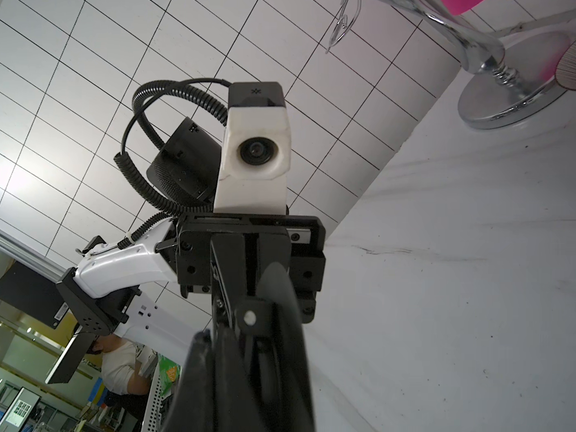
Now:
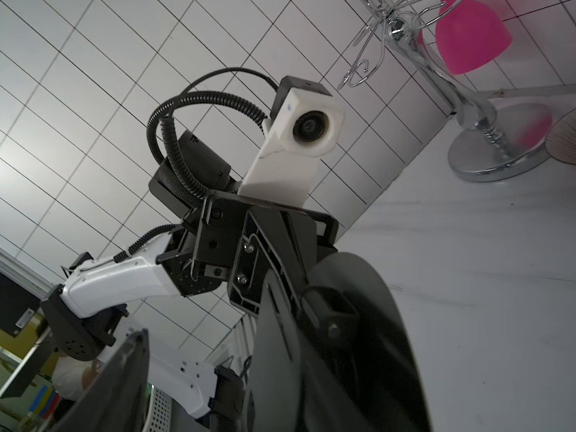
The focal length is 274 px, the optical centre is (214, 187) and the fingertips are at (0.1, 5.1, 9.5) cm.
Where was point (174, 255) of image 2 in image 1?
[171, 245]
